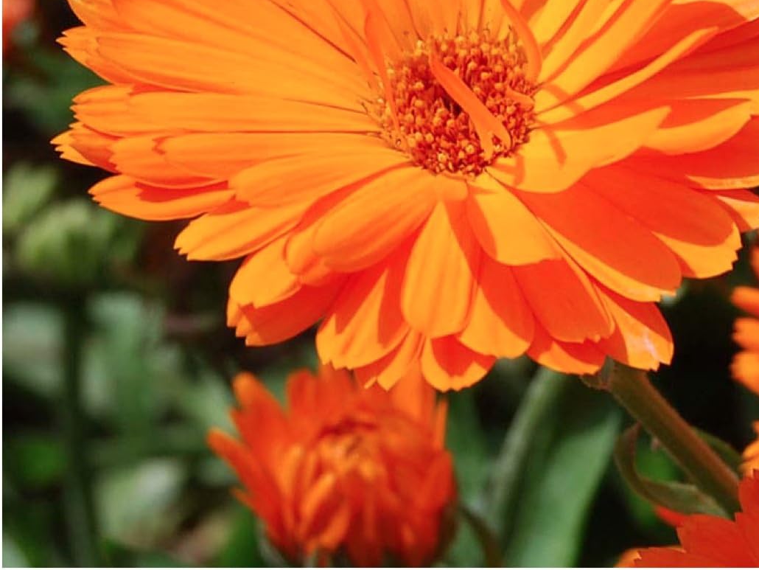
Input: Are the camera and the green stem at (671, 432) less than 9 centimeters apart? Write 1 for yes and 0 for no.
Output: 0
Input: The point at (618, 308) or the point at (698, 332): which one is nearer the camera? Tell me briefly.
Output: The point at (618, 308), by the look of it.
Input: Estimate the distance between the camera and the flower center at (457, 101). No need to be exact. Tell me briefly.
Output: Somewhere near 17 centimeters.
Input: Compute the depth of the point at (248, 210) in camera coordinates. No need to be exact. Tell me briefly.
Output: Maybe 16 centimeters.
